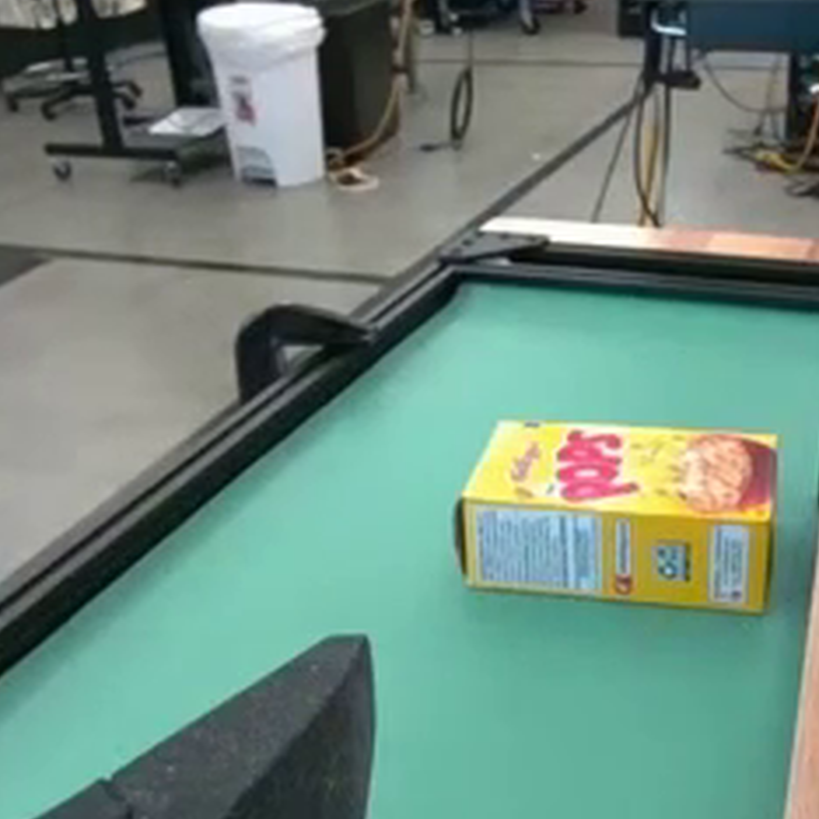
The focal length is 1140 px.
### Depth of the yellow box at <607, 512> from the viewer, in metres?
0.431 metres

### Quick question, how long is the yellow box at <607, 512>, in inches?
4.7 inches

